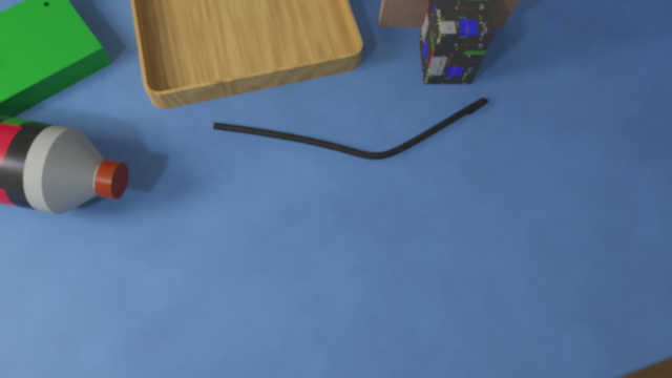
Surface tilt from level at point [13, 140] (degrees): 7
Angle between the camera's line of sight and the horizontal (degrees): 67
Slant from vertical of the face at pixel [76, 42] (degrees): 90
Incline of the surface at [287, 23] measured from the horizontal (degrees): 0
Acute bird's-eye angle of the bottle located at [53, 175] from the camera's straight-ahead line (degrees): 84
